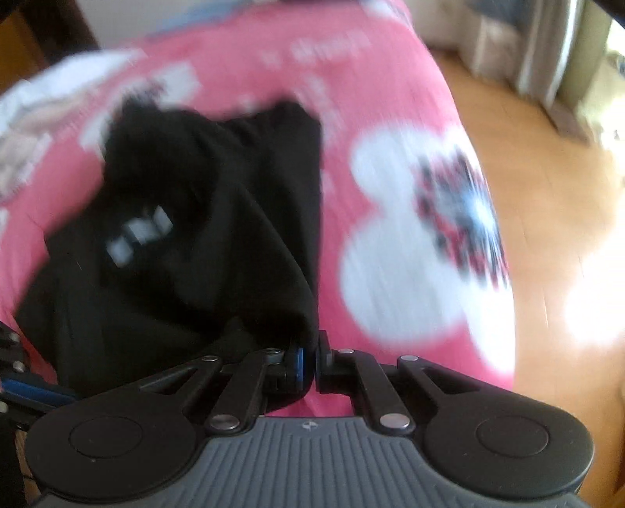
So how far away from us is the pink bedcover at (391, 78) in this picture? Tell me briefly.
31.4 cm or so.

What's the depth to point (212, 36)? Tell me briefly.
51.4 cm, roughly.

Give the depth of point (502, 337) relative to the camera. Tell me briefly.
I'd estimate 18.3 cm.

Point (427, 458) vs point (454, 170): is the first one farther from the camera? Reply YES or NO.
NO

